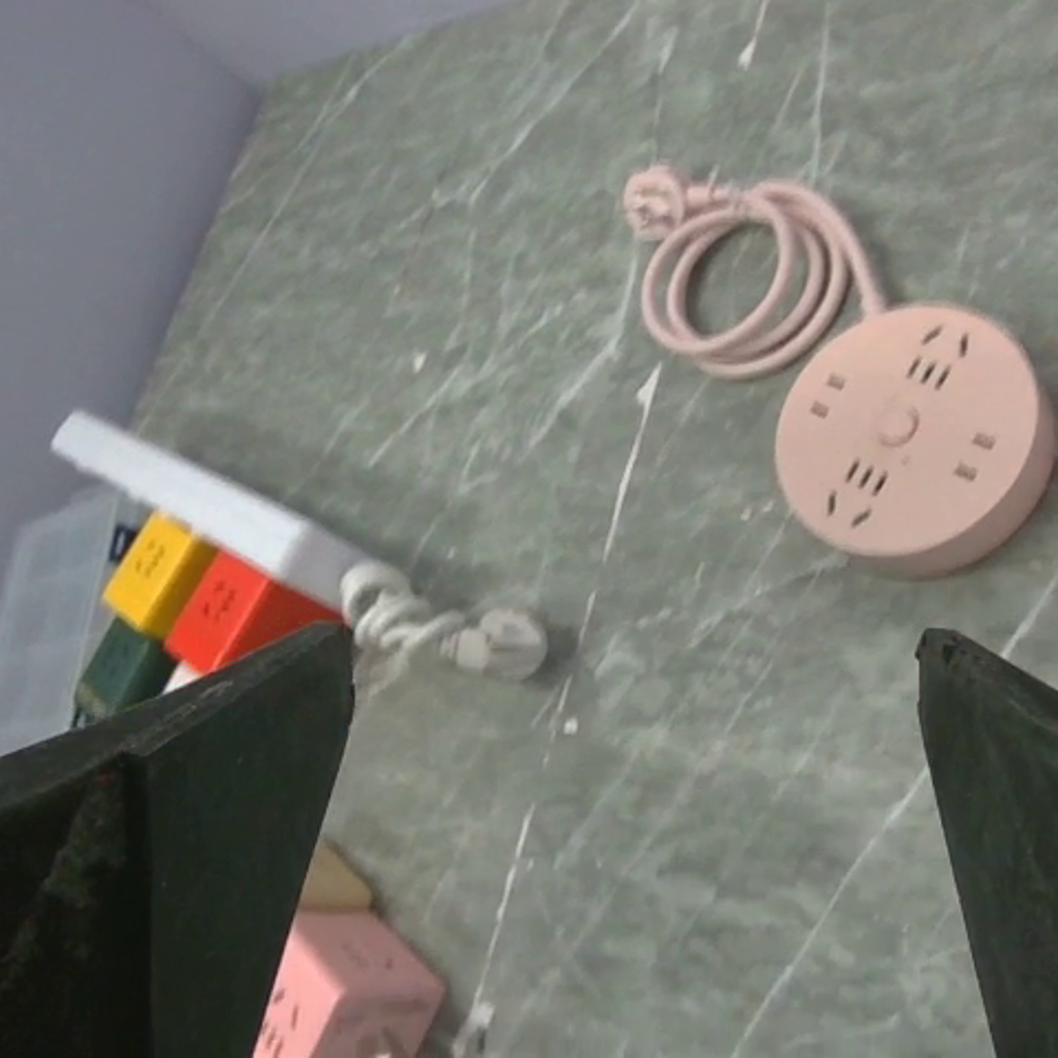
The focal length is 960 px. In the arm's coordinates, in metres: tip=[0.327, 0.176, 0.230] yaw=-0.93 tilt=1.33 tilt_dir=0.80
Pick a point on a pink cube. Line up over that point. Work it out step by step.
Pink cube: at (355, 1001)
Going straight down, the gripper lands at: (1013, 805)
Gap right in the picture ≈ -0.249 m
Gap up in the picture ≈ -0.065 m
Picture right, in the arm's axes = (cos(yaw), sin(yaw)) = (cos(-0.93), sin(-0.93)) = (0.598, -0.802)
Picture up, in the arm's axes = (-sin(yaw), cos(yaw)) = (0.802, 0.598)
Move = gap right × picture right + gap up × picture up = -0.249 × (0.598, -0.802) + (-0.065) × (0.802, 0.598) = (-0.201, 0.161) m
Goal = tip + move = (0.327, 0.176) + (-0.201, 0.161) = (0.126, 0.337) m
Length of the move = √((-0.201)² + 0.161²) = 0.258 m
Already lined up (within 0.02 m)? 0.258 ≥ 0.02, so no
